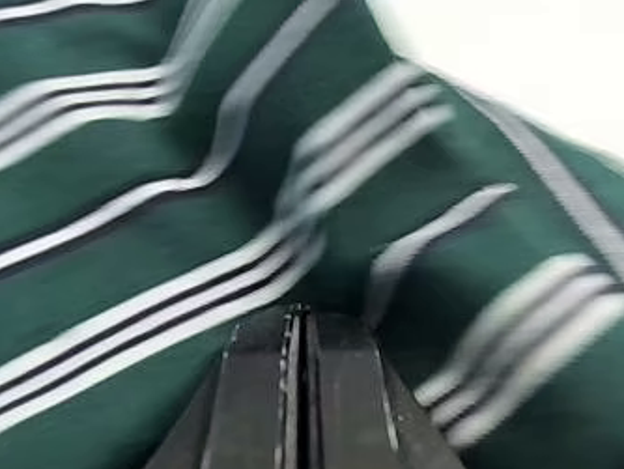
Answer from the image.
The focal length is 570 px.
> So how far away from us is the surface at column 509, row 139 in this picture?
103 mm
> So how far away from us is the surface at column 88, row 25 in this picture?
114 mm
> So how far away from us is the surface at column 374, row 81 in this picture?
92 mm
